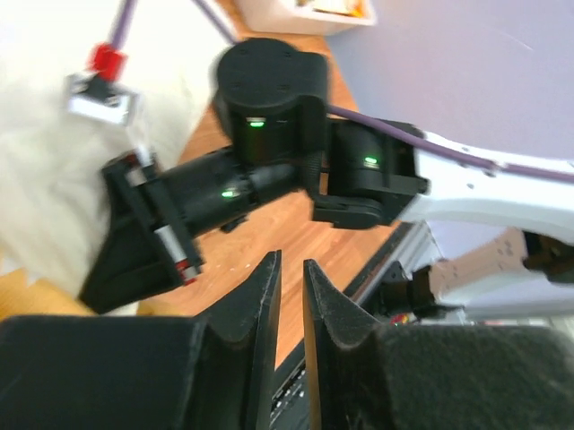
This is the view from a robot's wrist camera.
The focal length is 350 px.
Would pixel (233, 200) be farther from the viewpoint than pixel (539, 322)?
Nope.
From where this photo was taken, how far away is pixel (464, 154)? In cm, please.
That's 27.0 cm.
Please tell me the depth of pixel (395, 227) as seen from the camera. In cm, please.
Pixel (395, 227) sits about 79.1 cm away.
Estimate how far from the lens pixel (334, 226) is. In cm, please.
27.6 cm.
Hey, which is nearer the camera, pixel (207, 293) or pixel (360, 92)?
Closer: pixel (207, 293)
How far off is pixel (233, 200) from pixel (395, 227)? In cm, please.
Just about 59.9 cm.
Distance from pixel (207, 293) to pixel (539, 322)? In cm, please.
About 75.6 cm apart.
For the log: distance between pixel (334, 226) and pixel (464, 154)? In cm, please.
Around 11.5 cm, point to point.
